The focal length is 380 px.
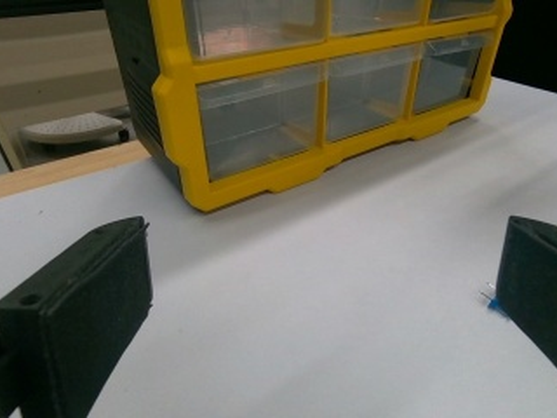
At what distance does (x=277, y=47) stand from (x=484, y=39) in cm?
26.9

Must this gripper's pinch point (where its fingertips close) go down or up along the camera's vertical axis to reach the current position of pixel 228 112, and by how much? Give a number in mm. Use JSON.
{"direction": "up", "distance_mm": 82}

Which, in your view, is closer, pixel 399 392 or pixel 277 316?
pixel 399 392

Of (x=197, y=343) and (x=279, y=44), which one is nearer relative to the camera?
(x=197, y=343)

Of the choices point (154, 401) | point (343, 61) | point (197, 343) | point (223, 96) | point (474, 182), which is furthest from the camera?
point (474, 182)

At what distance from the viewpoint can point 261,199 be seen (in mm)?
334

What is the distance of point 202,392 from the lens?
7.54 inches

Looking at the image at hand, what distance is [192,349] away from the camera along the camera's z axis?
21.2 cm

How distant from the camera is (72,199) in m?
0.34

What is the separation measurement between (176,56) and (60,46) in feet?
3.75

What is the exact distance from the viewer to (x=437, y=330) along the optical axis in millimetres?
219

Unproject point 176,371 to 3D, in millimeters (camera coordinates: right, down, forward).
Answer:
(-54, 87, 201)

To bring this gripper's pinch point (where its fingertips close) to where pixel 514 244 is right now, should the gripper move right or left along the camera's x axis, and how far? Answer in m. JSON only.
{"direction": "right", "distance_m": 0.038}

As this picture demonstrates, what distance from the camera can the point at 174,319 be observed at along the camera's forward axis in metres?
0.23

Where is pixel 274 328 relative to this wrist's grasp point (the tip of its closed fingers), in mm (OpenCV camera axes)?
(-13, 63, 109)

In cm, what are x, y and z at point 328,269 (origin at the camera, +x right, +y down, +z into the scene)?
(3.4, 4.2, 26.2)

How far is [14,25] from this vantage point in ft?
3.46

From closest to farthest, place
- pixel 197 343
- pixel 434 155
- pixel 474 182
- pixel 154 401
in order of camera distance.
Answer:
1. pixel 154 401
2. pixel 197 343
3. pixel 474 182
4. pixel 434 155

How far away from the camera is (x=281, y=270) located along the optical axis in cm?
26.2

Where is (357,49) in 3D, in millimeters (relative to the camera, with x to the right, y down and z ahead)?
(68, -136, 320)

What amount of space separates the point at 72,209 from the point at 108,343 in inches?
11.54

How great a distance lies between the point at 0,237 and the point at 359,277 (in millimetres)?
277

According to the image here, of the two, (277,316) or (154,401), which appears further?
(277,316)

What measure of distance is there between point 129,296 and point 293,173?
0.27 metres

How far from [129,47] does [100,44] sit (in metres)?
1.07

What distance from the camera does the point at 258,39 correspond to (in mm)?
270

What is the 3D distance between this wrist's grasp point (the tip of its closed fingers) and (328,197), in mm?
224
